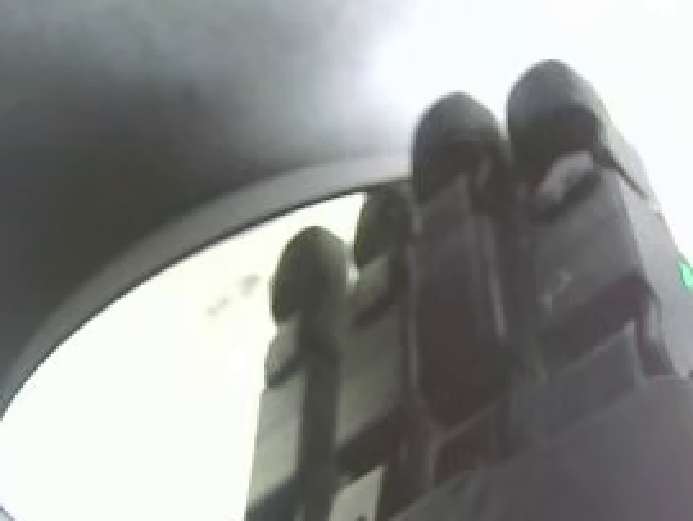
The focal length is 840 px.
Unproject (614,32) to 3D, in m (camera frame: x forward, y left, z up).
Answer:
(0.237, -0.071, 0.059)

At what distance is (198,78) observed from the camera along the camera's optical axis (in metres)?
0.182

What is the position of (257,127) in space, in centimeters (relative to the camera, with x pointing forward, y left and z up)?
(20.1, 2.1, 3.0)

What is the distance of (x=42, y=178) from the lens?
0.183 meters

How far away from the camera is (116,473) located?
0.261 metres

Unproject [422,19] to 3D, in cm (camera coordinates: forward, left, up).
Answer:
(20.0, -1.7, 5.3)

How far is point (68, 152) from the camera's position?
0.181m

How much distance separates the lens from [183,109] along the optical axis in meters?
0.186

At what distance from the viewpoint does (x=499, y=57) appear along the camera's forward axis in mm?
223

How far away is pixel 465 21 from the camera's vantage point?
0.207 m

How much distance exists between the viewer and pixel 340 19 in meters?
0.188

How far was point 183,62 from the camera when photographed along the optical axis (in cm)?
17.7
